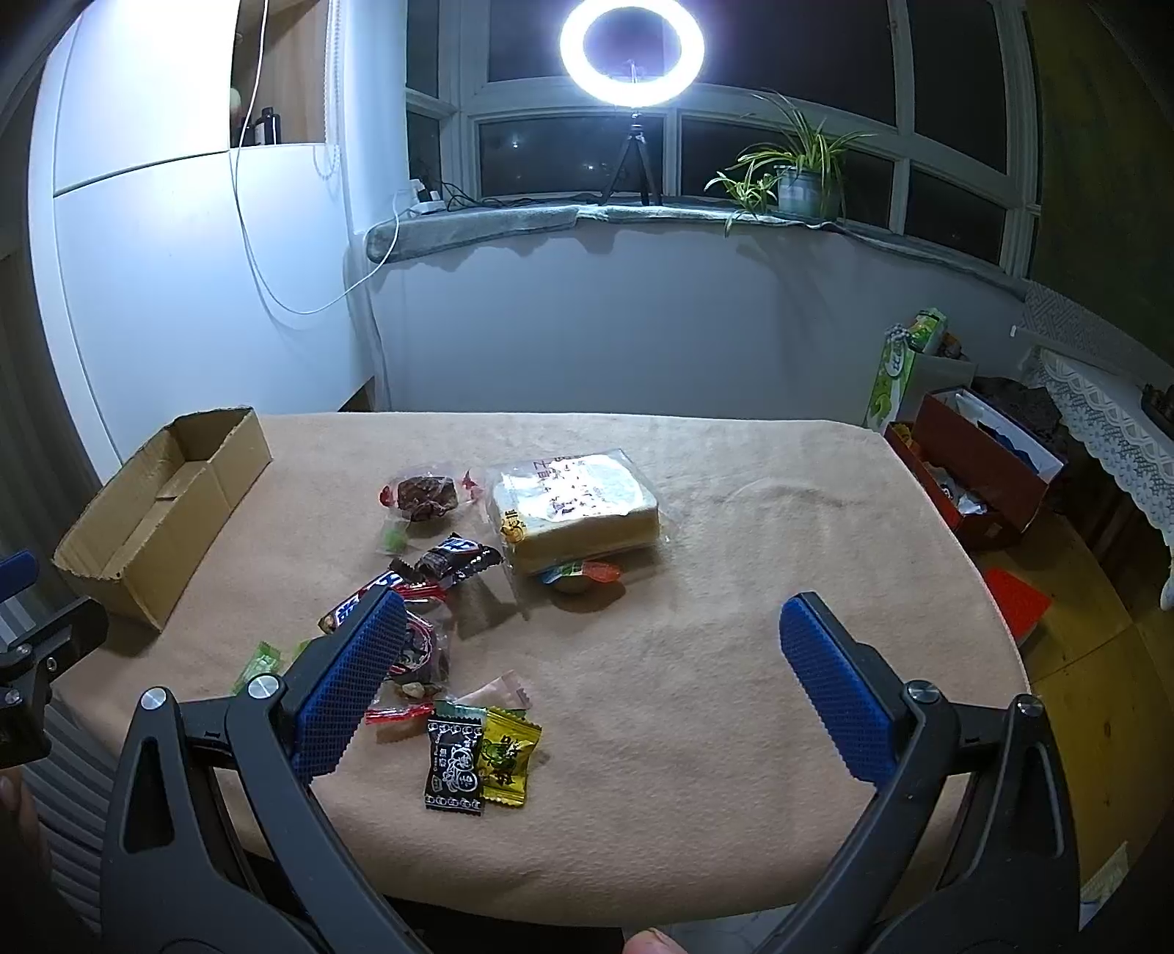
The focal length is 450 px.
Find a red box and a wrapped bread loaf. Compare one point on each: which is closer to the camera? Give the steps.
Red box: pixel (976, 478), depth ≈ 57.2 cm
Wrapped bread loaf: pixel (577, 505), depth ≈ 29.1 cm
Depths: 29.1 < 57.2
Closer to the camera: wrapped bread loaf
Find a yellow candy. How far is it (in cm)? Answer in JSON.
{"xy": [507, 756], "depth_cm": 18.1}
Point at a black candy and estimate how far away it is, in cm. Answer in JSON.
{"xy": [456, 764], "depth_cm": 17.4}
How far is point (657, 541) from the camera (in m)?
0.319
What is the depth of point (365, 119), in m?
0.659
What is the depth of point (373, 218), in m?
0.790
